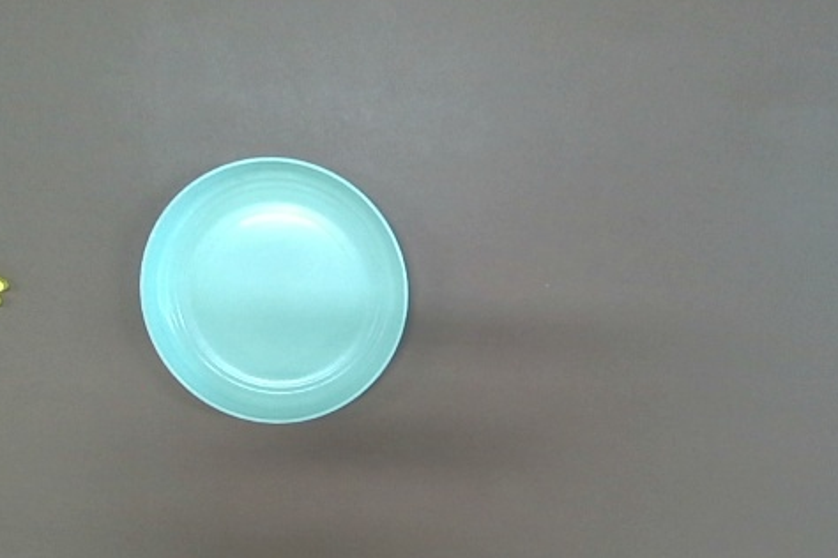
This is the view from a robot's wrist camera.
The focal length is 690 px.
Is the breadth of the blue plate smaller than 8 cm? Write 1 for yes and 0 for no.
0
